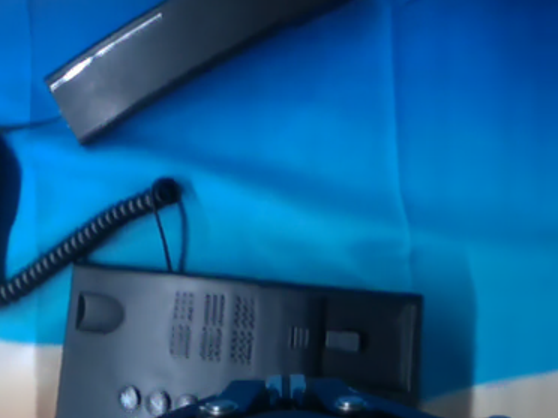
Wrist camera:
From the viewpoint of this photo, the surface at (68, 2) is 0.408 m away.
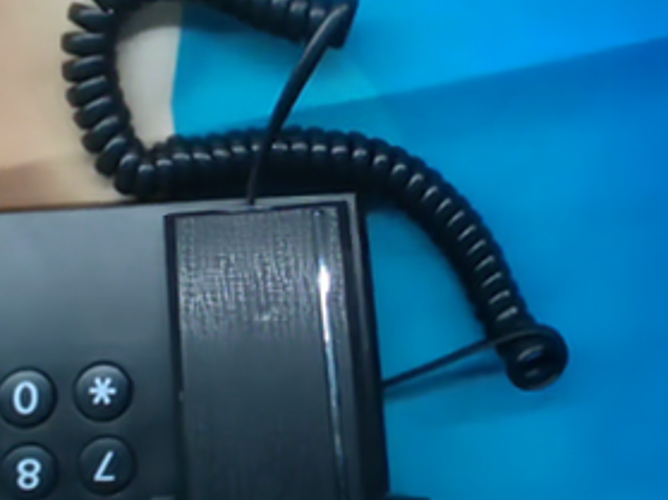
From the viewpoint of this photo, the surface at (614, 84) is 0.295 m away.
